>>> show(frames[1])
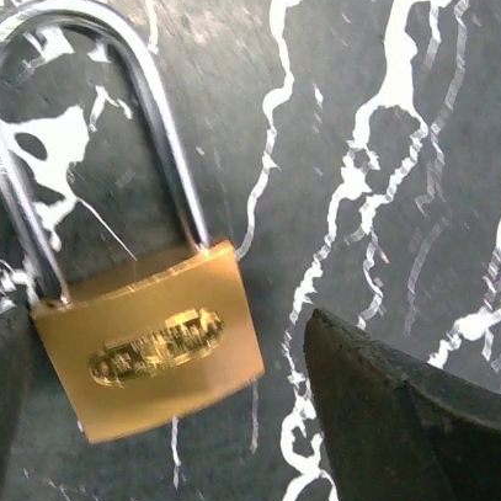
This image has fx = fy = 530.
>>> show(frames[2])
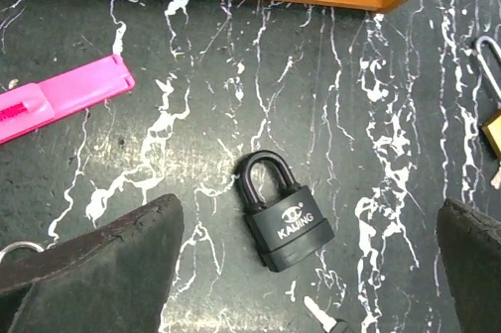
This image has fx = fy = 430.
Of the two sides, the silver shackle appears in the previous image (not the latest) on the left.
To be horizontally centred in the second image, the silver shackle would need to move left.
